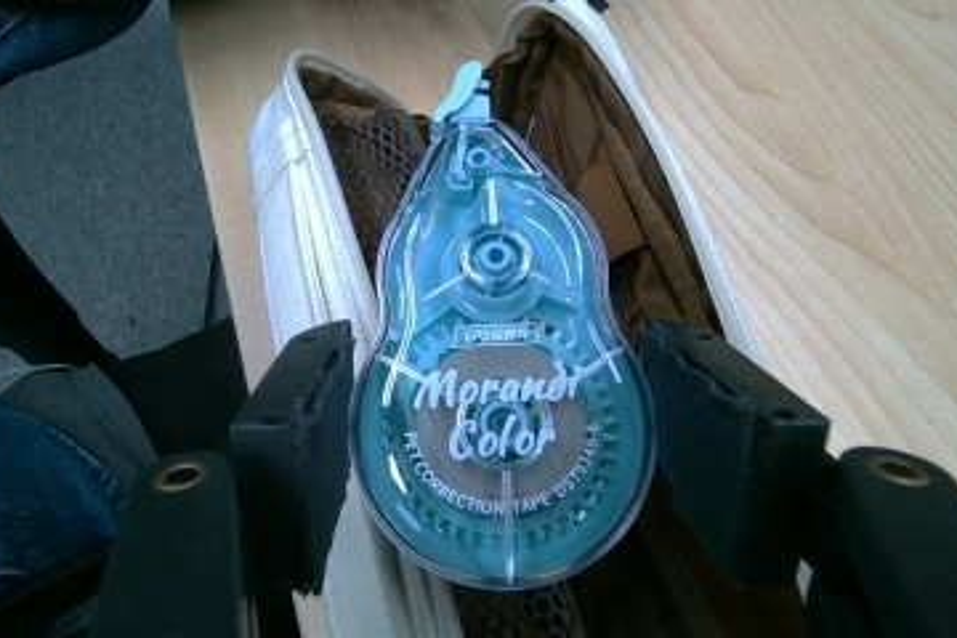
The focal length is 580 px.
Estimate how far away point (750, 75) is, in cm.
26.9
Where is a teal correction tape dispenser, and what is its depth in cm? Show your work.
Position in the image: (501, 410)
Edge pixels: (419, 170), (549, 581)
Size in pixels = √((549 - 419)² + (581 - 170)²) = 431 px
Physical size ≈ 6.5 cm
Distance from the camera = focal length × physical size / size in pixels = 580 × 6.5 / 431 = 8.7 cm
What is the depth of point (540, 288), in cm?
8.8
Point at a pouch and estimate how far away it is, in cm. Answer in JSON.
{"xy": [307, 195], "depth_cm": 13.9}
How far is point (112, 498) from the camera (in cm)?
24.7
